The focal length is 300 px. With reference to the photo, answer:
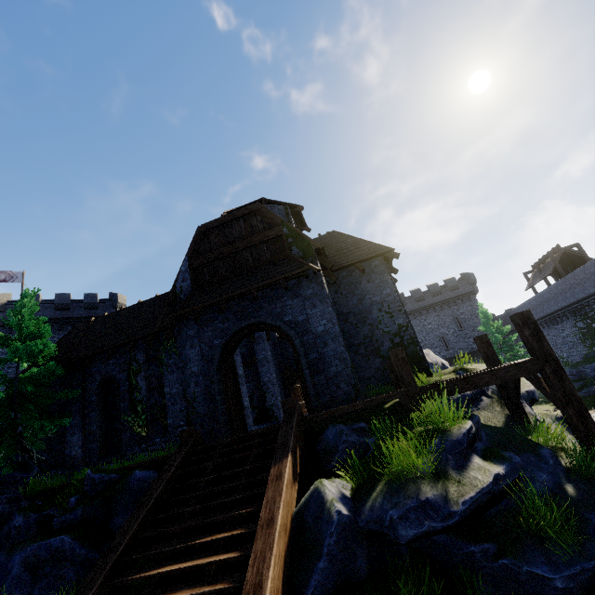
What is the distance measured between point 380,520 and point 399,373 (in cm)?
338

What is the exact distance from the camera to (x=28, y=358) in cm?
1410

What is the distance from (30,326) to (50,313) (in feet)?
69.4

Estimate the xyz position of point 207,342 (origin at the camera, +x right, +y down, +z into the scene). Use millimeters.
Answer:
(-3539, 1778, 11734)

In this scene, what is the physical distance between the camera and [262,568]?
3.98 metres

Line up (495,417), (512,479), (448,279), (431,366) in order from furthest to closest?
1. (448,279)
2. (431,366)
3. (495,417)
4. (512,479)

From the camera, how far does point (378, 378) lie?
1259 centimetres

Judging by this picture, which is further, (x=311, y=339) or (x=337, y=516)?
(x=311, y=339)

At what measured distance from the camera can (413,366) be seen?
40.7 ft

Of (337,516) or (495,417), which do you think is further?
(495,417)

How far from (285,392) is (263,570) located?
1769cm

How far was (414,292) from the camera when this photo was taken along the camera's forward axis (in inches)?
1738

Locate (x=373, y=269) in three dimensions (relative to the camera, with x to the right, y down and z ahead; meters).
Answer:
(3.59, -1.34, 14.09)

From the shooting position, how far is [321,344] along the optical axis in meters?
10.5

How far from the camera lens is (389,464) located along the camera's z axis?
17.7ft

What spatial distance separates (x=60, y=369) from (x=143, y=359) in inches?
148

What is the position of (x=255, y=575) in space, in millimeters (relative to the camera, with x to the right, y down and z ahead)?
(-557, 3667, 3918)

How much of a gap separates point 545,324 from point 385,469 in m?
42.8

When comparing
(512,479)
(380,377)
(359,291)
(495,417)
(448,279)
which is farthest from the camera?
(448,279)

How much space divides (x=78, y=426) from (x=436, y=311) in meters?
42.6

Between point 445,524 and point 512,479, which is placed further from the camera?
point 512,479

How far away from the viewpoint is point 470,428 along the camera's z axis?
552cm

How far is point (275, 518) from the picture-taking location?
4668mm
